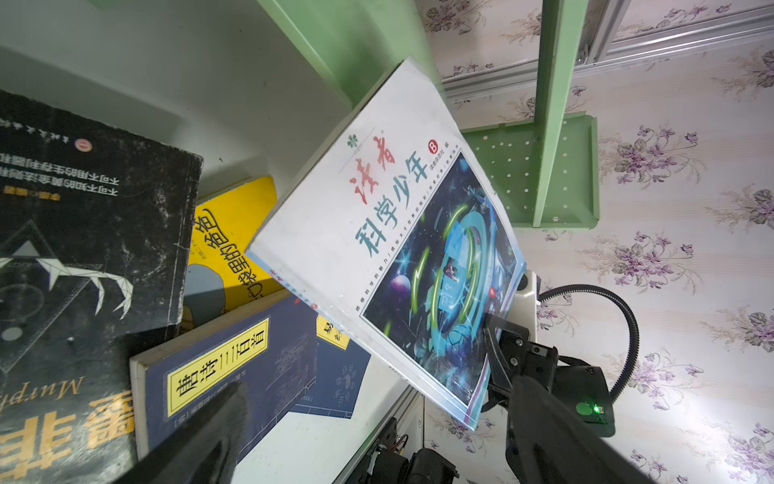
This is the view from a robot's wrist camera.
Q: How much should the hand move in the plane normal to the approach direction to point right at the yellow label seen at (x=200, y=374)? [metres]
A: Move 0.135 metres left and 0.086 metres down.
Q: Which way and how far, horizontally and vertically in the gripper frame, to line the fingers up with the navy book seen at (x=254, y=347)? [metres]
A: It's 0.117 metres left and 0.107 metres down in the gripper's frame.
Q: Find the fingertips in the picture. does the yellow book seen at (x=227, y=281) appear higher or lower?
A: In the picture, the yellow book seen at (x=227, y=281) appears higher than the fingertips.
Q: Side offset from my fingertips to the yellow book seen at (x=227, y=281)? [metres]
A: It comes to 0.140 metres left.
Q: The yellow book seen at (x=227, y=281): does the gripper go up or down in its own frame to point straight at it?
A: It's down.
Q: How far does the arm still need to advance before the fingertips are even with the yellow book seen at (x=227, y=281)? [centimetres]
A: Roughly 14.0 centimetres ahead of the tips.
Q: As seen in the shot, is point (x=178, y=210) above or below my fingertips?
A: In the shot, point (x=178, y=210) is above the fingertips.
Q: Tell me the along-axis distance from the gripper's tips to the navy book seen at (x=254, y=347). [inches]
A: About 4.6 inches, forward only.
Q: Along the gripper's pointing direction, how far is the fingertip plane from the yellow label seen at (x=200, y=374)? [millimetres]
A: Close to 75 millimetres.
